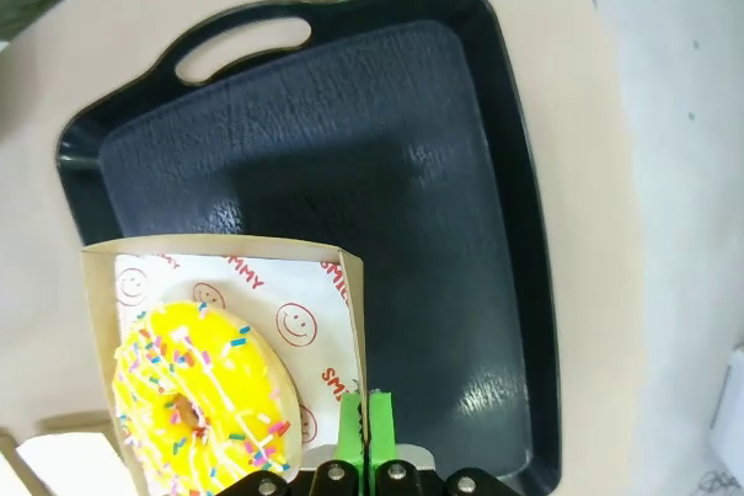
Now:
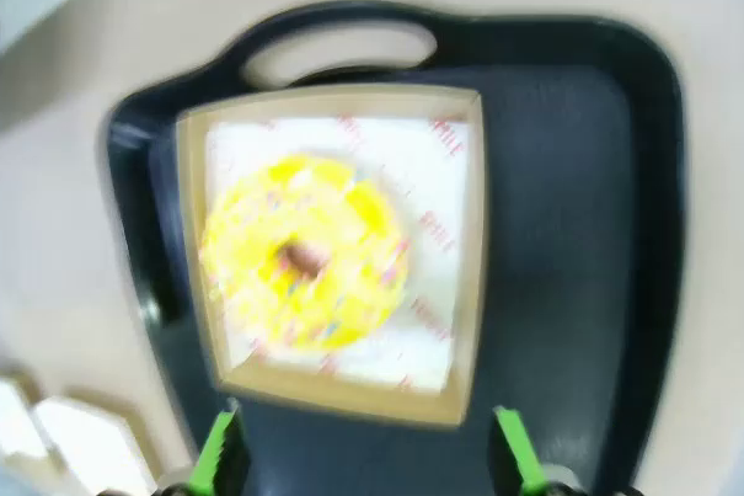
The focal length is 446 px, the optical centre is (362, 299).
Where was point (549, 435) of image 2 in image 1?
[470, 311]
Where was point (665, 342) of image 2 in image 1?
[533, 202]
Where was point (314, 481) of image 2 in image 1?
hidden
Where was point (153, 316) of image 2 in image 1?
hidden
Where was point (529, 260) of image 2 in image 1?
[412, 172]
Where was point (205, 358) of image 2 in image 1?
hidden
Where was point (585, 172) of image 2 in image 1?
[438, 97]
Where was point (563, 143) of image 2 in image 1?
[416, 80]
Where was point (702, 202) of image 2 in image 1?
[535, 98]
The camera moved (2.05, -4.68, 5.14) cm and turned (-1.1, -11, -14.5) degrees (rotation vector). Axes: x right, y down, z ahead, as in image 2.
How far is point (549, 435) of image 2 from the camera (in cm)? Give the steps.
Same point in image 1: (470, 311)
Lens distortion: too large to triangulate
Depth ≈ 22.4 cm
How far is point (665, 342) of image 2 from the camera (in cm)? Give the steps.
Same point in image 1: (533, 202)
Lens distortion: too large to triangulate
Depth ≈ 16.4 cm
